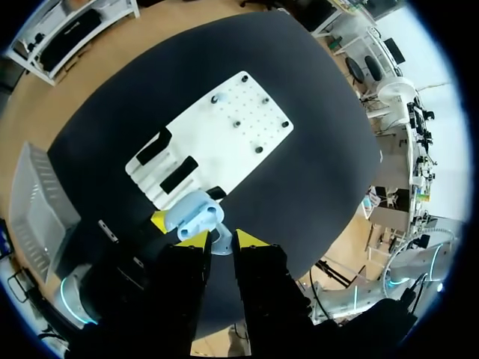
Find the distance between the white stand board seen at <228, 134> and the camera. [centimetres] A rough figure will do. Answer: 27
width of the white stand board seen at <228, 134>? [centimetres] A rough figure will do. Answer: 16
